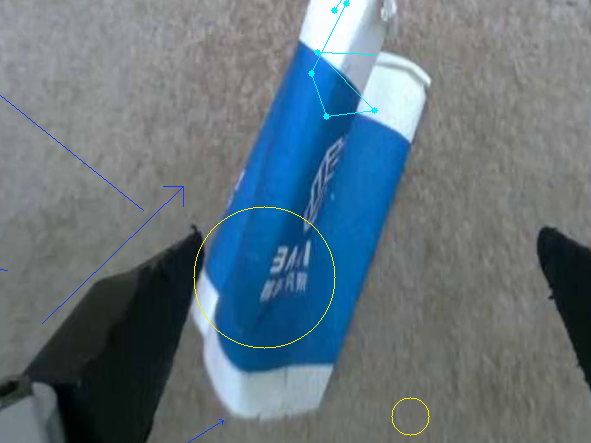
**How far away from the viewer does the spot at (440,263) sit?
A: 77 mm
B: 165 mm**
B

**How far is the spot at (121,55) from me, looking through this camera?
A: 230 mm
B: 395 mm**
A

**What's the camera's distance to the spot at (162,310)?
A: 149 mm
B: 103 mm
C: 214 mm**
B

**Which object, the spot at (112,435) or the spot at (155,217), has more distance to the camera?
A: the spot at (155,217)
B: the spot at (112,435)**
A

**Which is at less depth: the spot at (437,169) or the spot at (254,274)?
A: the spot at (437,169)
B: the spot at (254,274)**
B

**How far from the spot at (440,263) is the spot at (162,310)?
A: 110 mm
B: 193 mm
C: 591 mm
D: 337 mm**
A

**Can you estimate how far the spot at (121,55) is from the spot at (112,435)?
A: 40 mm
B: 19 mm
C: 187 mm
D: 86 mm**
C

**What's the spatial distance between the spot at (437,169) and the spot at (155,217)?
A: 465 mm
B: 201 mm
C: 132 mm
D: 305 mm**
C

